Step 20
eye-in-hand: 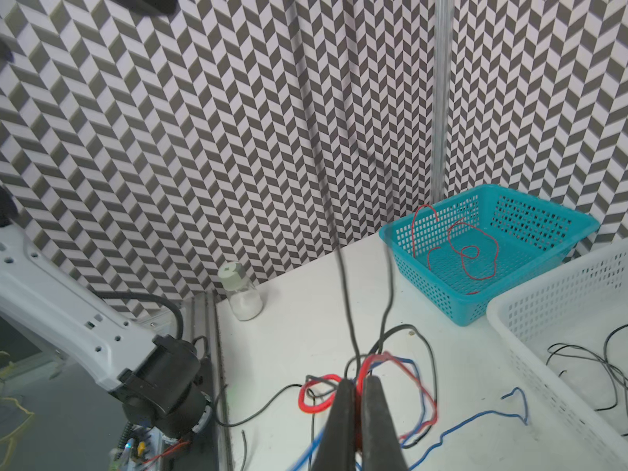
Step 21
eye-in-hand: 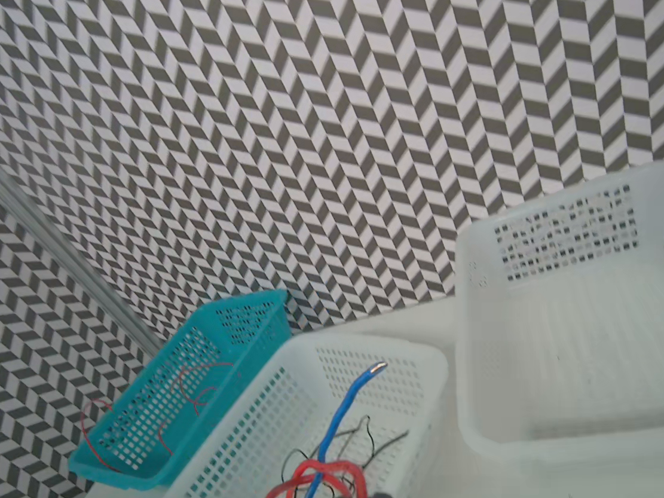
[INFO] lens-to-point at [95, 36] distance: 0.57 m
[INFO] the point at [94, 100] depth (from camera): 0.63 m
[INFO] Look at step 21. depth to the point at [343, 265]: 0.67 m
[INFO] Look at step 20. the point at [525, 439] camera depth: 0.30 m
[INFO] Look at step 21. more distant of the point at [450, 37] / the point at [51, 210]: the point at [51, 210]
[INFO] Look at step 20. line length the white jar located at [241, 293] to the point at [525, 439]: 0.52 m
